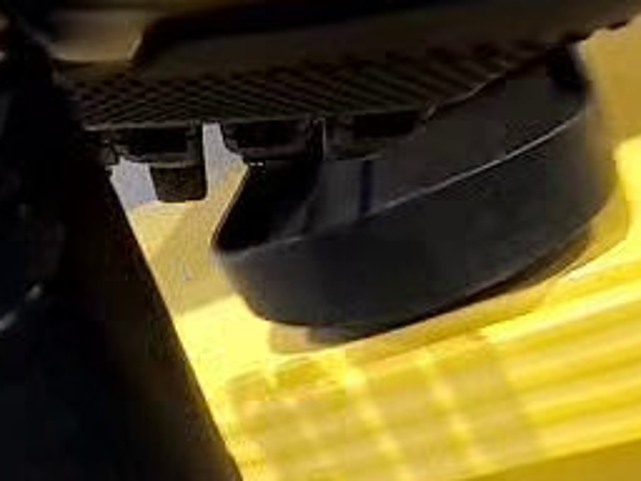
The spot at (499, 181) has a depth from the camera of 216 mm.
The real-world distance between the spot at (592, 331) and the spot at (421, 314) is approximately 44 mm.
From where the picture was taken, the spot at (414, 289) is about 225 mm away.
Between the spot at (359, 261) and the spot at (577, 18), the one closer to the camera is the spot at (577, 18).
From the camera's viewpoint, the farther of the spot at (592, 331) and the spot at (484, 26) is the spot at (592, 331).
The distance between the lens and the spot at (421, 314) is 230 mm.
